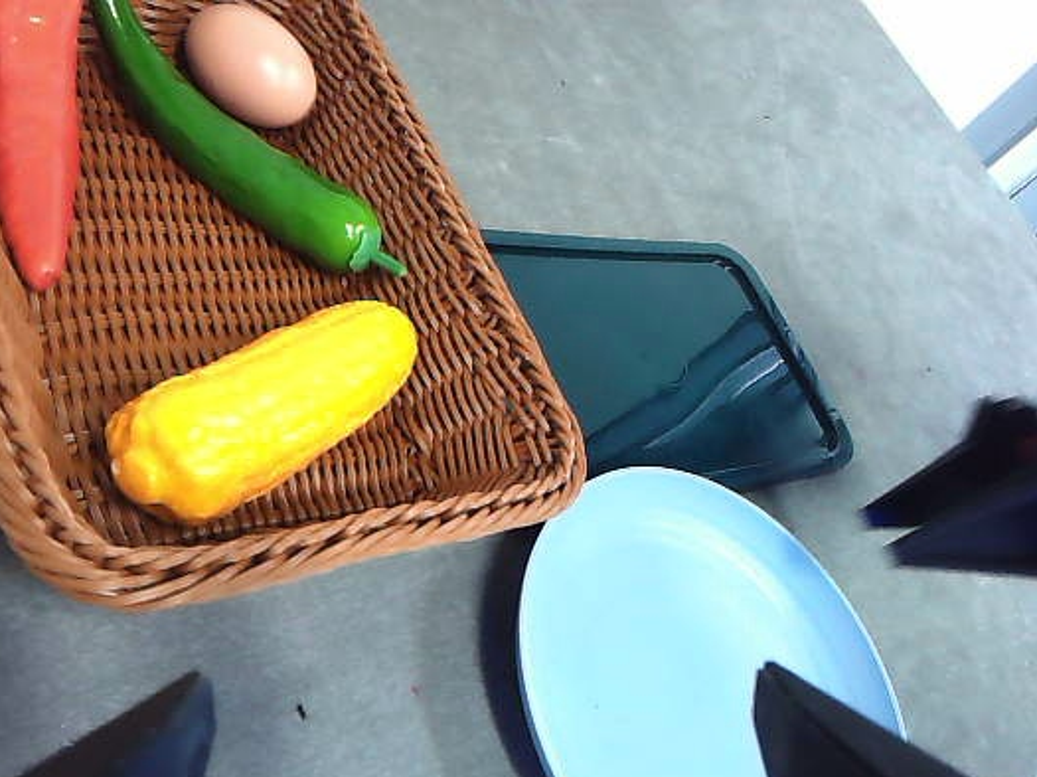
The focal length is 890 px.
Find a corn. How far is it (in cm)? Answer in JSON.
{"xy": [261, 410], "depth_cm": 27.7}
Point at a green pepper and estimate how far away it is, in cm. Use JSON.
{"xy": [238, 159], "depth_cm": 36.1}
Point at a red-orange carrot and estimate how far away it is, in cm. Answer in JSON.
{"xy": [34, 117], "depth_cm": 31.0}
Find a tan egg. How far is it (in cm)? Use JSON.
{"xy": [249, 62], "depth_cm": 38.1}
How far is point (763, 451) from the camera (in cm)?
49.9
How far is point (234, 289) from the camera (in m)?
0.358
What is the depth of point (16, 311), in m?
0.280
